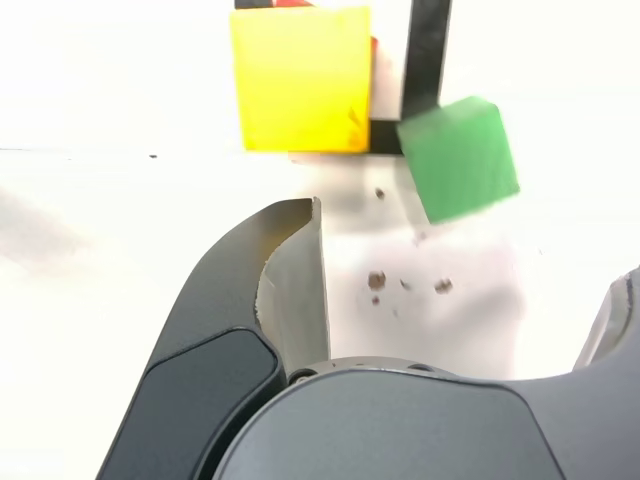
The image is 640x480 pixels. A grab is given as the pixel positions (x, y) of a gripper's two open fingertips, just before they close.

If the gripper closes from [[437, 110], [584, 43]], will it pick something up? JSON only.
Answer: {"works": false, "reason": "finger_hits_object"}

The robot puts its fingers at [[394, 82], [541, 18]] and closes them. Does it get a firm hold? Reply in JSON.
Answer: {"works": false, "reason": "misses"}

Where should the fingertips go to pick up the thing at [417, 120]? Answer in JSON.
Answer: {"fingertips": [[386, 176], [516, 125]]}

